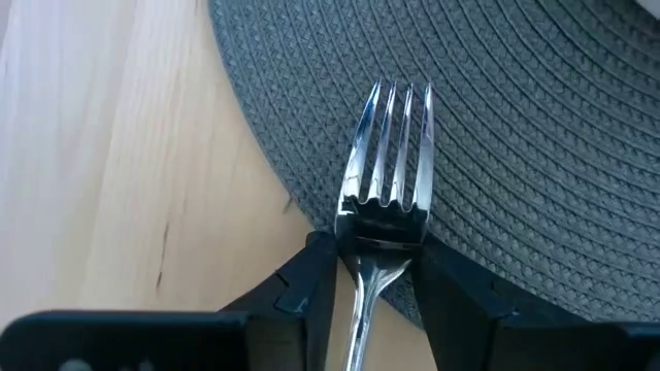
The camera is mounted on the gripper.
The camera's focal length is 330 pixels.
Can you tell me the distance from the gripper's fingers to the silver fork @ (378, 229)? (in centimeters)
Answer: 1.8cm
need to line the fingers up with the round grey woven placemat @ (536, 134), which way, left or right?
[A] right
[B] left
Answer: A
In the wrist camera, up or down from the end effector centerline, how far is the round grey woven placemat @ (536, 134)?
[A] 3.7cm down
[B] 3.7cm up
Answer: B
